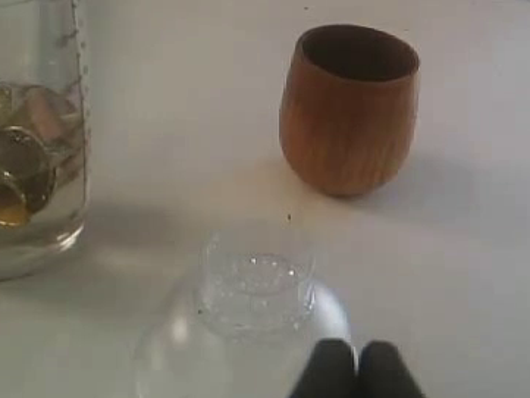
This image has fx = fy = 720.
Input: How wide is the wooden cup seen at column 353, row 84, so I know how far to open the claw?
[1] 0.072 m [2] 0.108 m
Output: 1
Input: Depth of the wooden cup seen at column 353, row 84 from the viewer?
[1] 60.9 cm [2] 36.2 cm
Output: 2
